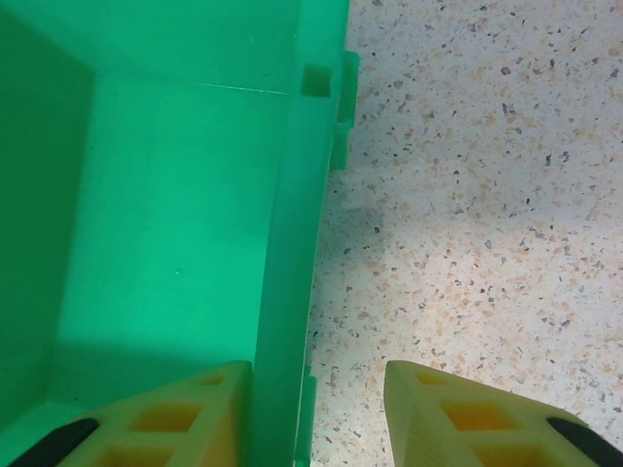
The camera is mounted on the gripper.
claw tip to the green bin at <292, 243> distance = 4.0 cm.
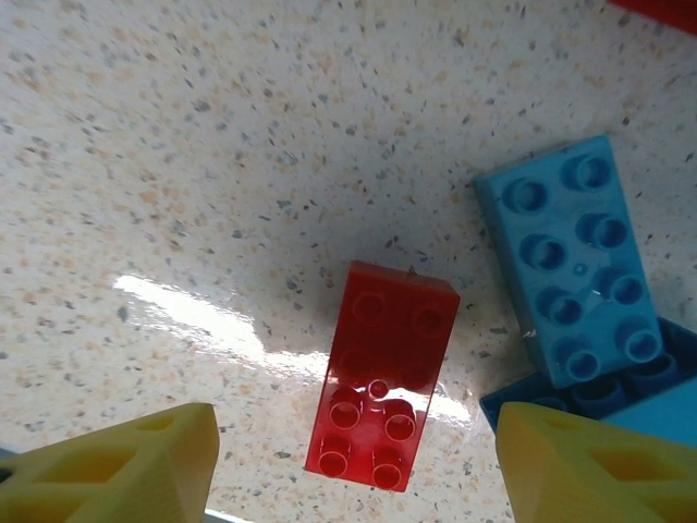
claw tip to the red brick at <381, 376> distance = 2.9 cm.
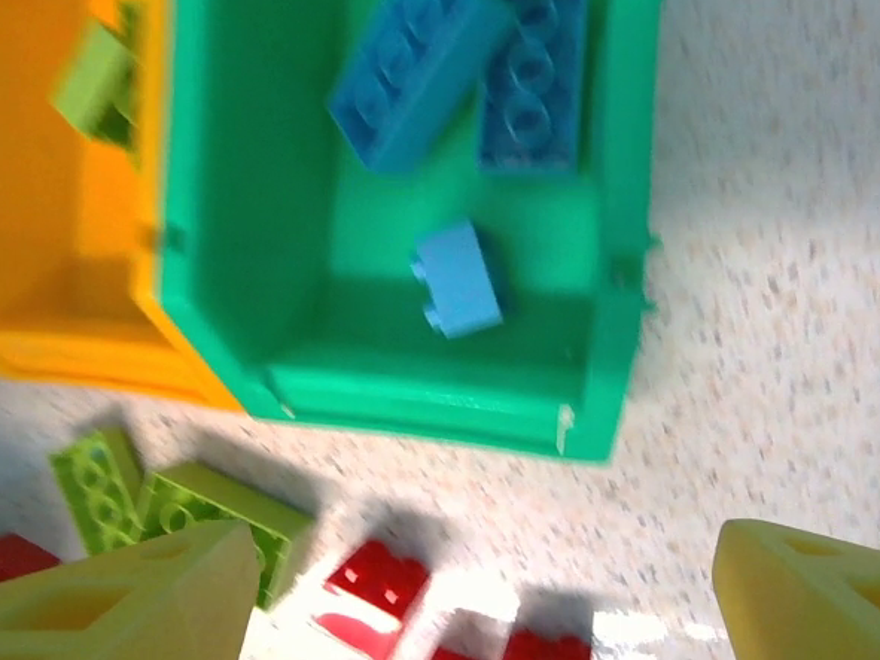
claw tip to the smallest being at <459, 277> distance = 10.0 cm.
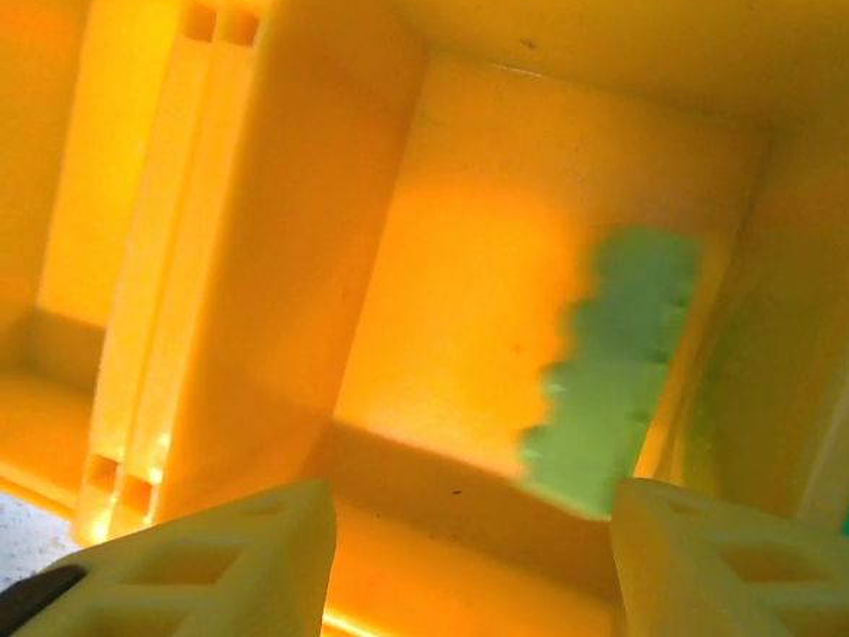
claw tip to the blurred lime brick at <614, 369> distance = 7.8 cm.
